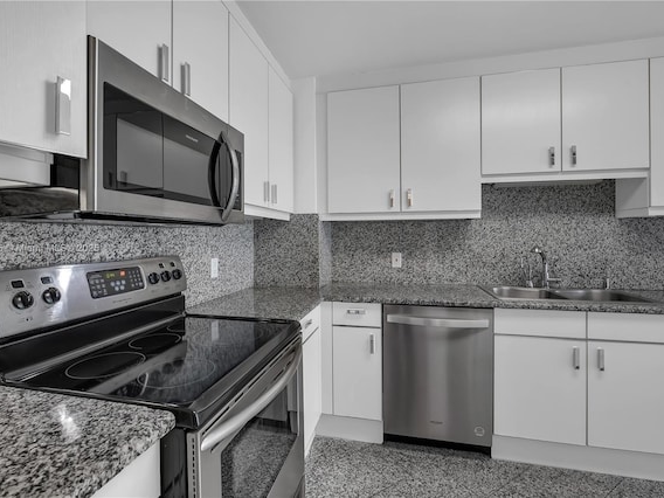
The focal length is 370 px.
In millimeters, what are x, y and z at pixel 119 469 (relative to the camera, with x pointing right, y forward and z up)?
(-326, 565, -338)

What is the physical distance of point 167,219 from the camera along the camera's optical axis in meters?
1.08

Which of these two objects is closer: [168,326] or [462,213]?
[168,326]

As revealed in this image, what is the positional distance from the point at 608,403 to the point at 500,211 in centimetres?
126

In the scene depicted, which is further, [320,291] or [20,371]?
[320,291]

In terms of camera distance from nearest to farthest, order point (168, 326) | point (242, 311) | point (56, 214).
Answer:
point (56, 214) → point (168, 326) → point (242, 311)

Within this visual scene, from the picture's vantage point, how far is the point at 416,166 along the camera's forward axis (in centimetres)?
241

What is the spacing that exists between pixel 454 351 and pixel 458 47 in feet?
5.66

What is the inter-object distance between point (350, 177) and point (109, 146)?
180 cm

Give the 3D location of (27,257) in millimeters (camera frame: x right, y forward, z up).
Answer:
(-852, 1023, -25)

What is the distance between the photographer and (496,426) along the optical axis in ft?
6.74

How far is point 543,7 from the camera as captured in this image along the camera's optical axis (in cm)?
178

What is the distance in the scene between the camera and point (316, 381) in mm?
2149

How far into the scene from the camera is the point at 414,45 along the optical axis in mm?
2118

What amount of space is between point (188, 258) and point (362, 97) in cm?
154

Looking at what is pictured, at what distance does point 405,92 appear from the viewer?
2.41 metres

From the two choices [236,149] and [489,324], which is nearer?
[236,149]

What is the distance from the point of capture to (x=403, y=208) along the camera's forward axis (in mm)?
2437

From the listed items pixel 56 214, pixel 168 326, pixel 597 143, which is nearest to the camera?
pixel 56 214

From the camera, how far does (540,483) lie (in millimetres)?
1882

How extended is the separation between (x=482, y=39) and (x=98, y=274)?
219 centimetres

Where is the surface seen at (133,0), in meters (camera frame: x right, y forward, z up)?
(-0.54, 1.01, 0.68)

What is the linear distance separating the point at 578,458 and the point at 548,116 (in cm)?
191
